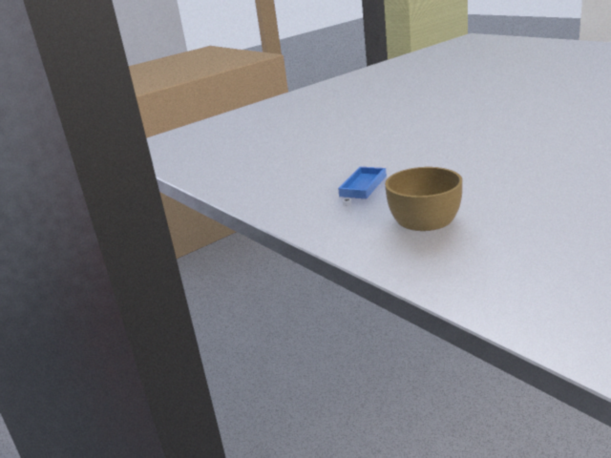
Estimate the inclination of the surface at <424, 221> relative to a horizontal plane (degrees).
72
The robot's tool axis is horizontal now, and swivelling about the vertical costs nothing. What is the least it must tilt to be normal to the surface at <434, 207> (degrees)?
4
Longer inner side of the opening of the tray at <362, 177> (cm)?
8.2
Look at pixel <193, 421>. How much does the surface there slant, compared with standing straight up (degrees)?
0
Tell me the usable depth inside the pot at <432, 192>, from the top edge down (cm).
4.9
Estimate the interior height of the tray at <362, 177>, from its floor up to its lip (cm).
1.1
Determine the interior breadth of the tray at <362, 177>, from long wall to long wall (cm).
3.8
